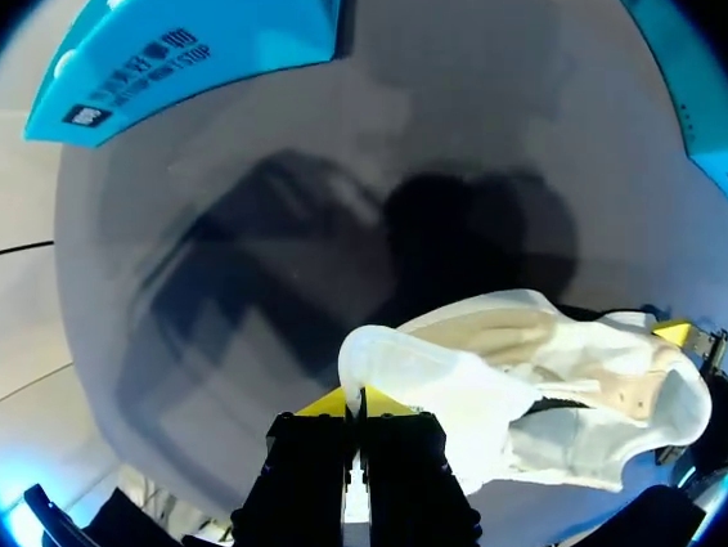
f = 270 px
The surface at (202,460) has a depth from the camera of 250 mm.
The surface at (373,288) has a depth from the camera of 184 mm.
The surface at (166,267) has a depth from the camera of 208 mm.
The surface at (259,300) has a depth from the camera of 198 mm.
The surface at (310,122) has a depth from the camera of 172 mm.
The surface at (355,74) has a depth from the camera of 162 mm.
